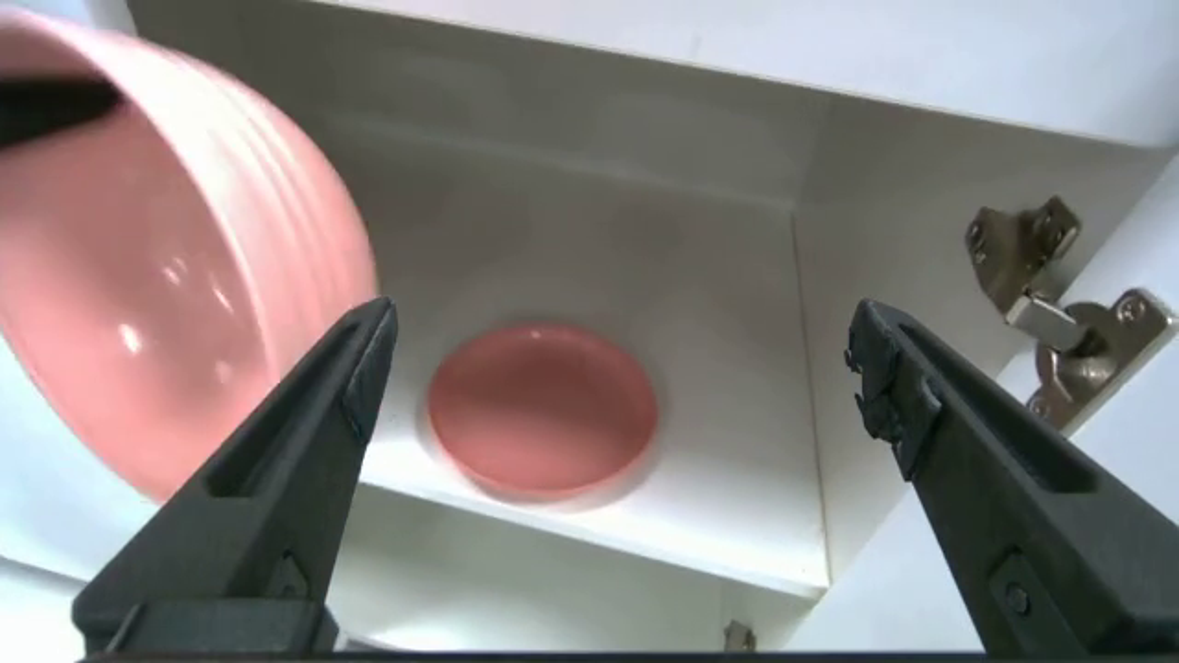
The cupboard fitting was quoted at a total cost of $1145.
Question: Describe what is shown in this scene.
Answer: The view looks into an open white cupboard, with a round pink dish resting on its shelf. Another pink dish, deep and bowl-like, is close to the camera on the left. Two dark gripper fingers reach in from the bottom corners, and a metal hinge is visible on the right.

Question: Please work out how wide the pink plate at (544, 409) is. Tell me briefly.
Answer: I'd estimate 0.162 meters.

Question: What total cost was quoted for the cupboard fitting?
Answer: $1145

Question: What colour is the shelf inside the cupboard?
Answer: White

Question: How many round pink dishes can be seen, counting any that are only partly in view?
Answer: Two

